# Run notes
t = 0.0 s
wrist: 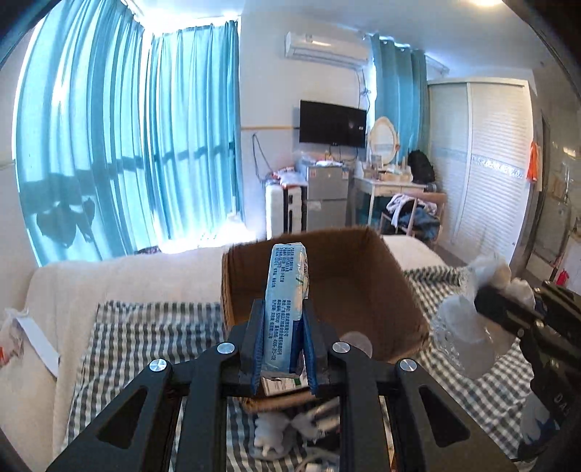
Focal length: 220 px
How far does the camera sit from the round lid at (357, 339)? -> 0.29 m
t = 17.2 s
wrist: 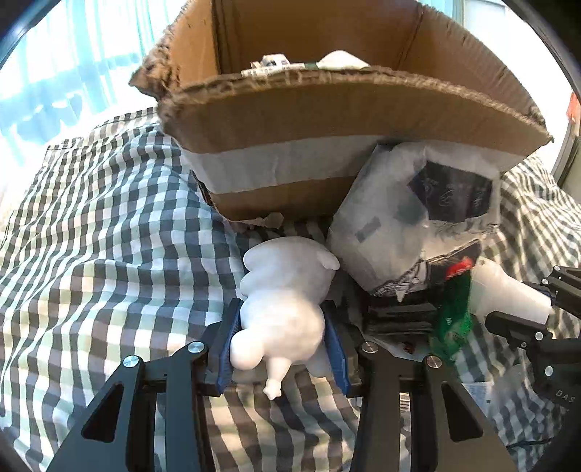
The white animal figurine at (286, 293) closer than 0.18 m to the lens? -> yes
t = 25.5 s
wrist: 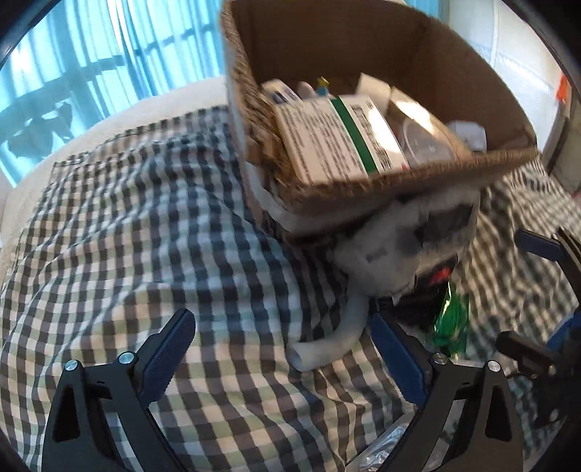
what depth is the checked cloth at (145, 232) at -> 0.17 m
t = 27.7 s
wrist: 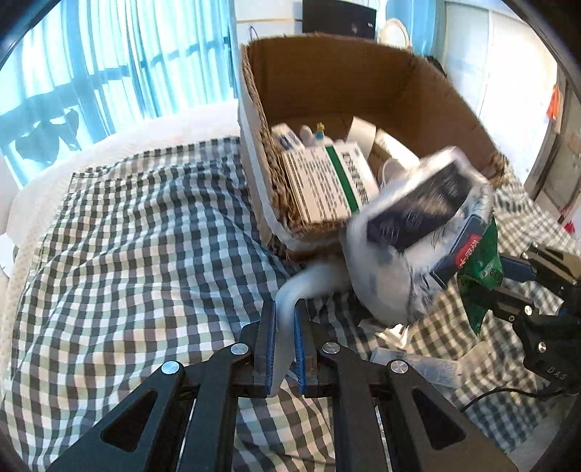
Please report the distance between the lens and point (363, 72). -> 0.20 m
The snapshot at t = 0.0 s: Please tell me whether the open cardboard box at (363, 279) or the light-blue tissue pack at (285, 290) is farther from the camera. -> the open cardboard box
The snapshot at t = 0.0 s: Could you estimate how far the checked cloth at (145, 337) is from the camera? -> 0.33 m
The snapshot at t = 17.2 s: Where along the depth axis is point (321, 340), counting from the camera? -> 0.09 m
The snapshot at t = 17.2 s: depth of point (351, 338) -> 0.08 m
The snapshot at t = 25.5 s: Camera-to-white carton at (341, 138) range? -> 0.12 m
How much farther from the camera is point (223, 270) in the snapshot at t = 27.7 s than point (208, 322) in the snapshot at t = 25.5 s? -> 0.06 m
